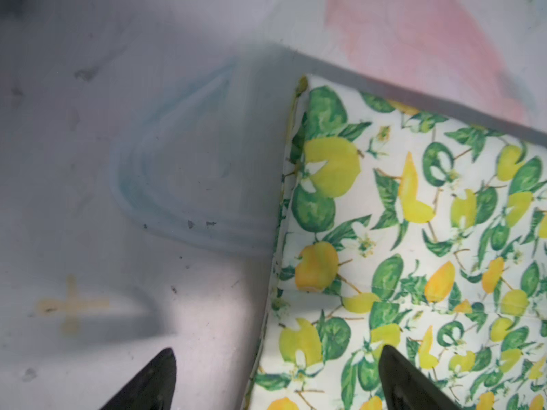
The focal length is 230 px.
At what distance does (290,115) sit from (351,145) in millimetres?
33

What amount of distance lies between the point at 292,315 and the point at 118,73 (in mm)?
117

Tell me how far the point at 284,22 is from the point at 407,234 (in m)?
0.111

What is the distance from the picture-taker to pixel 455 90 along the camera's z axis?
0.146 m

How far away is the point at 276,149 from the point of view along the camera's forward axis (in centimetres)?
11.4

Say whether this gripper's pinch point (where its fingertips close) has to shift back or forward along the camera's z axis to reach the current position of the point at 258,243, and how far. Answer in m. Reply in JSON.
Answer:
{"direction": "forward", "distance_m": 0.024}

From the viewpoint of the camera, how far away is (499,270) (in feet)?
0.481

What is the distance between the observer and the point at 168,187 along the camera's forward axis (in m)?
0.101

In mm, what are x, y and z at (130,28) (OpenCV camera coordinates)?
(-54, -63, 93)

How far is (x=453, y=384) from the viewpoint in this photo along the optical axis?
0.152 meters

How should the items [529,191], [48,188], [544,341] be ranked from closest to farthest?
[48,188] < [529,191] < [544,341]

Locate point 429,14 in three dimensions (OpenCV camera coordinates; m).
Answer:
(0.088, -0.100, 0.135)

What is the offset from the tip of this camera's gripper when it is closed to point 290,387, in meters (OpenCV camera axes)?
(0.008, 0.025, 0.015)

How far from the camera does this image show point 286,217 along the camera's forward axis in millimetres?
98

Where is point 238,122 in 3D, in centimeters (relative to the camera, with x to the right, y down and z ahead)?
(-1.6, -3.5, 10.8)

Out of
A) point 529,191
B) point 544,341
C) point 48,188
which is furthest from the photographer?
point 544,341

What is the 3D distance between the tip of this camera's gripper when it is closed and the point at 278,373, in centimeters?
2.2

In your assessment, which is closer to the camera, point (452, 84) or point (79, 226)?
point (79, 226)

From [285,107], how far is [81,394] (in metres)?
0.151

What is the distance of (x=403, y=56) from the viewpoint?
0.434ft

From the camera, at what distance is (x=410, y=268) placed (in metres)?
0.119

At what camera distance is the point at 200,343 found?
110 mm

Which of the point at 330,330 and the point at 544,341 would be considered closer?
the point at 330,330

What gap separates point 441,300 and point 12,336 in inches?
8.14

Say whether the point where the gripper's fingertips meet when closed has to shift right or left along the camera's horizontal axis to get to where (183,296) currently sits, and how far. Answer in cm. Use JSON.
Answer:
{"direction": "left", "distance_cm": 4.3}

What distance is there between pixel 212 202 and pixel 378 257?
0.275ft

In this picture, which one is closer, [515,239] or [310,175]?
[310,175]
